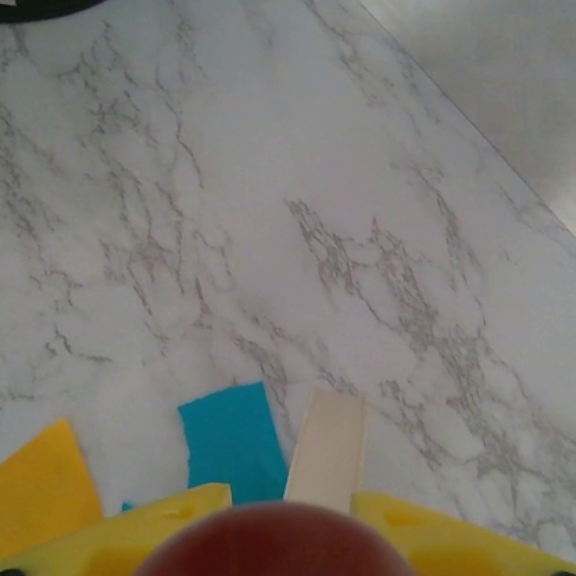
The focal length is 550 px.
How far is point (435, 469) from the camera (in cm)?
28.7
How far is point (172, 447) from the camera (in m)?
0.25
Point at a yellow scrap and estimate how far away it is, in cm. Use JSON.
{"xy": [32, 492], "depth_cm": 22.4}
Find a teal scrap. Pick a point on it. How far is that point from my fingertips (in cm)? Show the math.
Where the fingertips would meet: pixel (290, 515), depth ≈ 9.3 cm
Teal scrap: pixel (233, 440), depth ≈ 25.9 cm
Forward = object depth - fingertip depth = 25.9 - 9.3 = 16.6 cm
Right of the fingertips ≈ -2.6 cm
Down from the fingertips ≈ 2.9 cm
Distance = √(forward² + right² + down²) = √(16.6² + (-2.6)² + 2.9²) = 17.1 cm
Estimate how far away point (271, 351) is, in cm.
28.2
